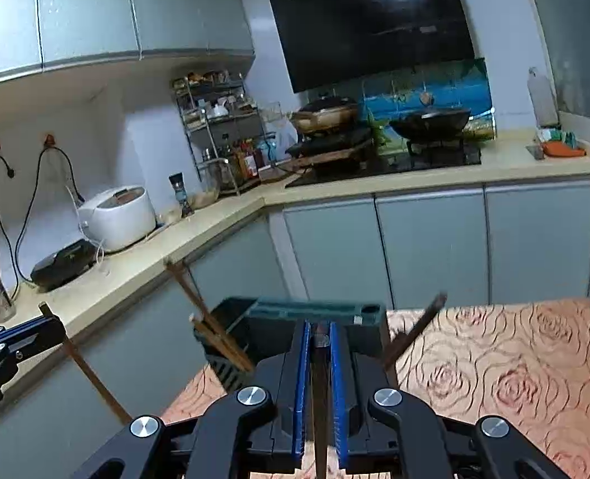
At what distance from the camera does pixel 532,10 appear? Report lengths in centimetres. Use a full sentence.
The depth of pixel 532,10 is 95.3 centimetres.

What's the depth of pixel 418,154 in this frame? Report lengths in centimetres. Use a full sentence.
Pixel 418,154 appears at a camera distance of 126.1 centimetres.

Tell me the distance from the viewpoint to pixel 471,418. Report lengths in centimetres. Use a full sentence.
The distance from the camera to pixel 471,418 is 31.9 centimetres.

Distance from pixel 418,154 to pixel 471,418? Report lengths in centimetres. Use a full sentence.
Pixel 418,154 lies at a distance from pixel 471,418 of about 112.4 centimetres.

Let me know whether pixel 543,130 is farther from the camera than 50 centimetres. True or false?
true

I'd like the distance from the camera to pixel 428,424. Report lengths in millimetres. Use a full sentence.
Pixel 428,424 sits 65 millimetres from the camera.

